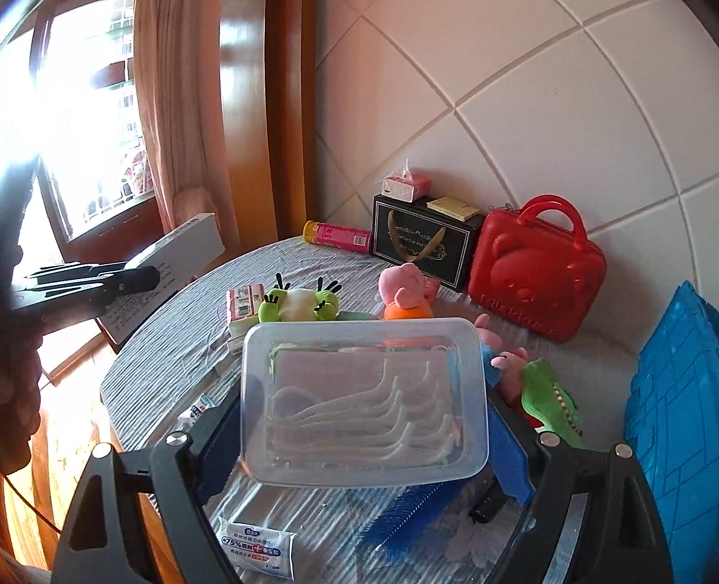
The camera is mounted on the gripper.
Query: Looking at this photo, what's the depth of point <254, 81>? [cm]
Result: 72.8 cm
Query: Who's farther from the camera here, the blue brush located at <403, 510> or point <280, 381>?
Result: the blue brush located at <403, 510>
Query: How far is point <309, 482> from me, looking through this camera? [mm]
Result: 83 mm
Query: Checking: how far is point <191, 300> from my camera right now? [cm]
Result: 68.1 cm
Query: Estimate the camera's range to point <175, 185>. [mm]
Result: 1350 mm
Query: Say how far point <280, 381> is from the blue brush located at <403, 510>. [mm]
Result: 342 mm
